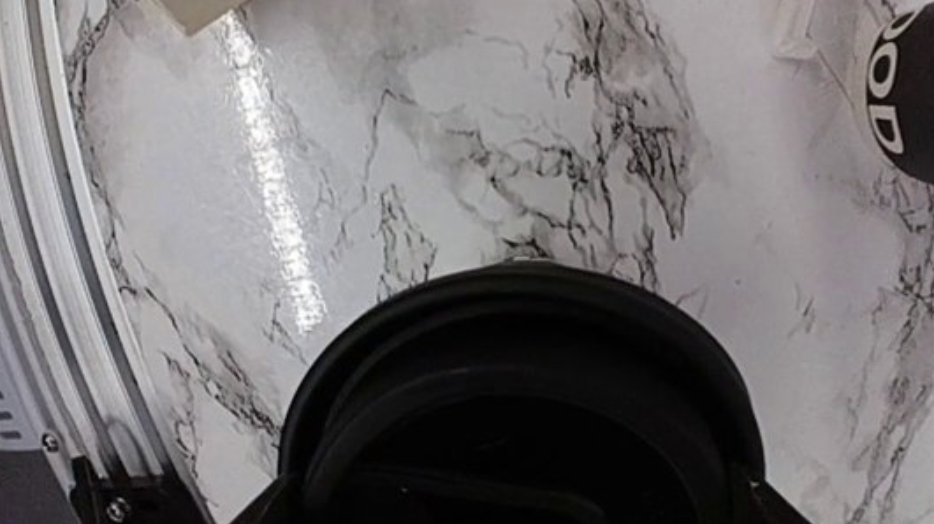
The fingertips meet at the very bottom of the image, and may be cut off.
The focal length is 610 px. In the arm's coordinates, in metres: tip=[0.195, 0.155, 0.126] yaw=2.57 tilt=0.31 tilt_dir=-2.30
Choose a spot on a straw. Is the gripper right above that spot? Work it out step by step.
Straw: at (797, 0)
Going straight down, the gripper lands at: (515, 511)
Offset right in the image ~ 0.112 m
Offset up in the image ~ 0.108 m
Image right, in the arm's axes = (cos(yaw), sin(yaw)) = (cos(2.57), sin(2.57)) = (-0.841, 0.541)
Image up, in the arm's axes = (-sin(yaw), cos(yaw)) = (-0.541, -0.841)
Move = offset right * image right + offset up * image up = 0.112 * (-0.841, 0.541) + 0.108 * (-0.541, -0.841) = (-0.153, -0.030) m
New position = tip + move = (0.195, 0.155) + (-0.153, -0.030) = (0.042, 0.125) m
Distance to move = sqrt((-0.153)**2 + (-0.030)**2) = 0.156 m
Lined up (within 0.02 m)? 0.156 >= 0.02, so no
